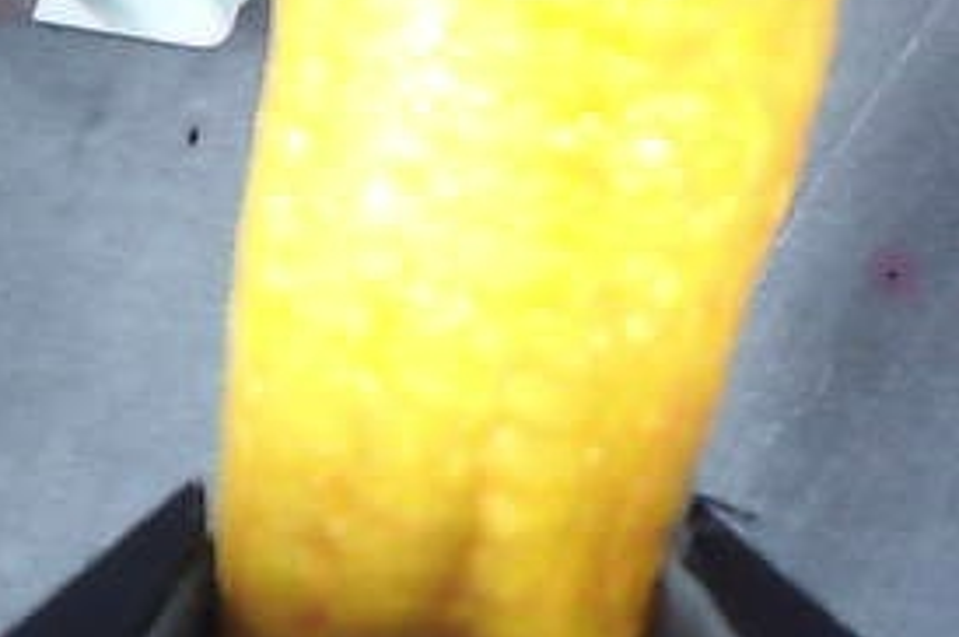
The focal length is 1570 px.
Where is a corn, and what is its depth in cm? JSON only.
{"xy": [509, 257], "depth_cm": 9.6}
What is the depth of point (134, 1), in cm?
32.7
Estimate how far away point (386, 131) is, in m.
0.096
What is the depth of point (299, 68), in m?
0.100
